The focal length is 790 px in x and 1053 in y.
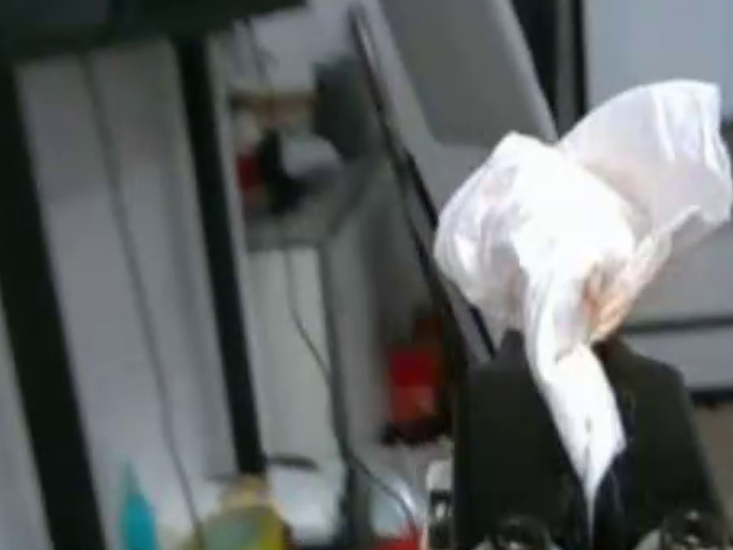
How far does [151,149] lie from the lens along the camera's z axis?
124.0 cm

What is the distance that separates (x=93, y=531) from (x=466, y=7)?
1.001m

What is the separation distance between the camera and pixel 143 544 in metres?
1.042

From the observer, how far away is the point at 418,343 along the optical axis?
9.341 feet

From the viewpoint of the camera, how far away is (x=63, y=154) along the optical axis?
103.9 cm

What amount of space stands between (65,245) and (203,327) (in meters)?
0.385

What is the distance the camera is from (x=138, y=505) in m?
1.041

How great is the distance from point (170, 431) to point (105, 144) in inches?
13.51

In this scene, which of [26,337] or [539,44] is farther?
[539,44]

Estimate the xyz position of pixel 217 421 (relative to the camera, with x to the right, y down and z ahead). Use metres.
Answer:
(-0.255, 0.195, 1.430)

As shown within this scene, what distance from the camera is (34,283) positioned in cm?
82.0

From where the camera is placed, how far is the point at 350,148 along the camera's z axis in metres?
2.454

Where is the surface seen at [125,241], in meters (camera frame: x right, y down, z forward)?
(-0.325, -0.031, 1.149)

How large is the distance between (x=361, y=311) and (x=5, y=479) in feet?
4.632

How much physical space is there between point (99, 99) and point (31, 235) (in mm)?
324

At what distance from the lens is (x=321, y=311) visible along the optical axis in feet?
6.110

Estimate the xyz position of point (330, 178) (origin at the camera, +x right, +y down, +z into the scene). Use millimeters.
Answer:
(-90, -196, 2247)

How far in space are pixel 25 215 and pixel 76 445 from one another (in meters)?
0.185

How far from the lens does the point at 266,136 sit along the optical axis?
198.5 cm
